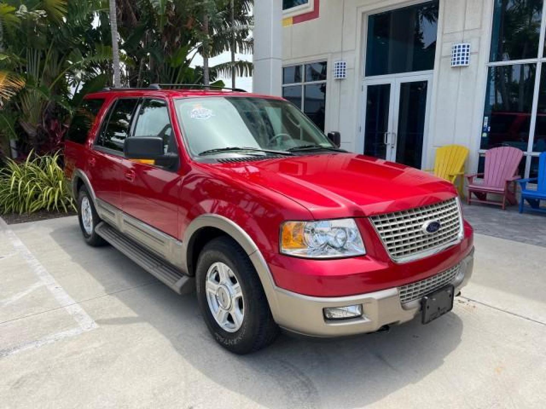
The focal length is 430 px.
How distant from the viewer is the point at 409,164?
1000cm

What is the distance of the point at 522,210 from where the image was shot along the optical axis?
7359mm

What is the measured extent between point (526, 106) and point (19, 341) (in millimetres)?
8529

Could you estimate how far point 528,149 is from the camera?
795 cm

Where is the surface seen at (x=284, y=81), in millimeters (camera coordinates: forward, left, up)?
(13000, -358, 3681)

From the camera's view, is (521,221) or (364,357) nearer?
(364,357)

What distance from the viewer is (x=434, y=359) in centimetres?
299

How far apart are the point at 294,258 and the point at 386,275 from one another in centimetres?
55

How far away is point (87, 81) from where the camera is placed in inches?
365

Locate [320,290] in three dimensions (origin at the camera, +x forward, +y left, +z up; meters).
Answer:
(2.44, -0.27, -0.49)

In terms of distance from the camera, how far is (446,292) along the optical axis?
2.84m

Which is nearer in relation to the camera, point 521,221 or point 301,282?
point 301,282

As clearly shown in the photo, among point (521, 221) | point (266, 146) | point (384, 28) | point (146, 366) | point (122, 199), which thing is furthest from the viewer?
point (384, 28)

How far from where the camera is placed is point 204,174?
3.14 metres

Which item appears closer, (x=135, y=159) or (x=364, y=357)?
(x=364, y=357)

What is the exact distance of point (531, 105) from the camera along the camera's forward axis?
25.8 feet

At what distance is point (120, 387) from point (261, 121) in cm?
243

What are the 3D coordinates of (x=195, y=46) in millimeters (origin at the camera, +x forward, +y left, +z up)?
(11891, 2118, 4355)

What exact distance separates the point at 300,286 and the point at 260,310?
0.41m

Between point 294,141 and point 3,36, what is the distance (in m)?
6.99

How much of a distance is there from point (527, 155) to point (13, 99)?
9.64 meters

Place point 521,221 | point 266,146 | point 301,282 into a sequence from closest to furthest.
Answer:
point 301,282
point 266,146
point 521,221

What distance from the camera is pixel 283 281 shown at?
8.31 feet
